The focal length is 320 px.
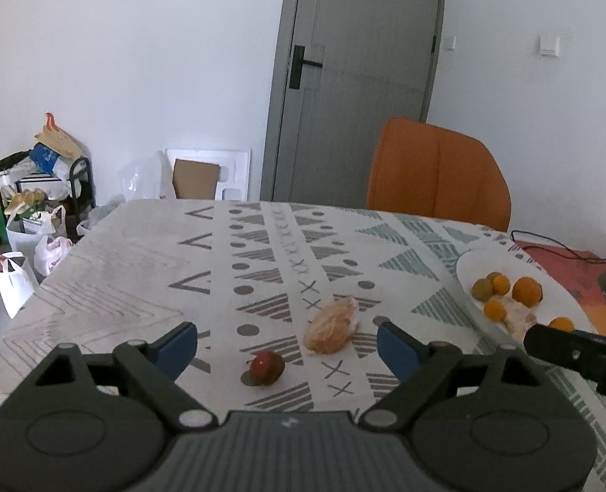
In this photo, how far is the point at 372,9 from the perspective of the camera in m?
1.32

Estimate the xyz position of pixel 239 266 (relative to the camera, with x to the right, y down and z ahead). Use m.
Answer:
(-0.069, 0.022, 0.338)

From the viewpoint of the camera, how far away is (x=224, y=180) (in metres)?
1.65

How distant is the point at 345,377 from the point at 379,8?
1.80m

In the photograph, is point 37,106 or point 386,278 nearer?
point 386,278

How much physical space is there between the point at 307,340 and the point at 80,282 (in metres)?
0.24

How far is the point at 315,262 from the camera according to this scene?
1.189 ft

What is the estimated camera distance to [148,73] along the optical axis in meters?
1.33

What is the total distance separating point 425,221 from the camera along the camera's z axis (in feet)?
1.79

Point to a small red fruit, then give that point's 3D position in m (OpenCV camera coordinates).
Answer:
[264,366], at (-0.026, 0.083, 0.206)

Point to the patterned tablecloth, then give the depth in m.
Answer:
(130, 273), 0.297 m

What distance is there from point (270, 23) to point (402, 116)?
881 mm

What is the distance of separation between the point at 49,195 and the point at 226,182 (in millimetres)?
1042

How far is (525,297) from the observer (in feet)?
1.05

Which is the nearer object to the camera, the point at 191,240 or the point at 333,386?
the point at 333,386

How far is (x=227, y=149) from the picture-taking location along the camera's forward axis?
1.60m

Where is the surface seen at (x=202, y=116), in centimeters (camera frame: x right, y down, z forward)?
(-52.1, -68.1, 149.8)

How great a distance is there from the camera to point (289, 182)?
173.6 cm

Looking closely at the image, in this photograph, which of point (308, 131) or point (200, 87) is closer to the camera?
point (200, 87)
